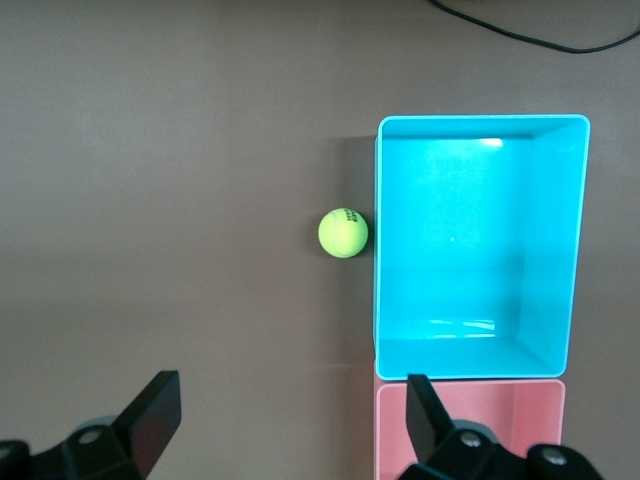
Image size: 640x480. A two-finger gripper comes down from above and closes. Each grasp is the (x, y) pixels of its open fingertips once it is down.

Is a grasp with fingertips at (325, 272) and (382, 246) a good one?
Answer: No

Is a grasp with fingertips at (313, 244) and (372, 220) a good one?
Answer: Yes

